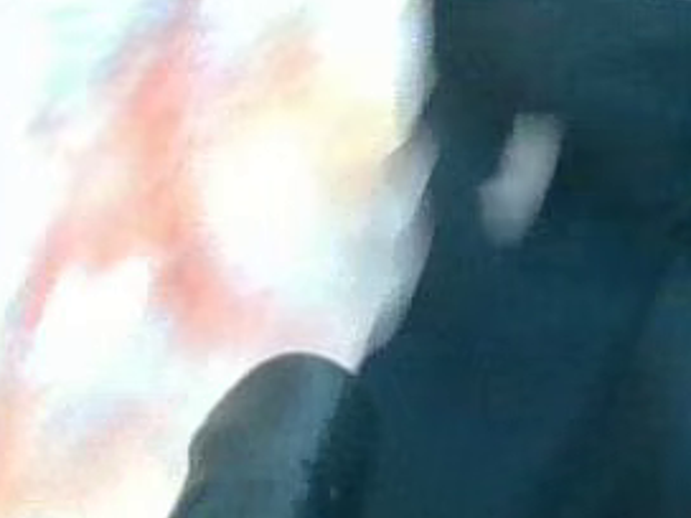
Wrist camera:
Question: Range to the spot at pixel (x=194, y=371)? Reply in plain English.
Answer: Close to 0.226 m.

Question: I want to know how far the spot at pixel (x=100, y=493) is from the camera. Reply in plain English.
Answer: Its depth is about 0.195 m.

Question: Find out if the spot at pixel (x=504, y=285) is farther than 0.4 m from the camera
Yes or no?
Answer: no

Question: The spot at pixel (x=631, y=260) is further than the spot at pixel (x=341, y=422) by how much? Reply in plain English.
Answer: That's about 0.144 m.

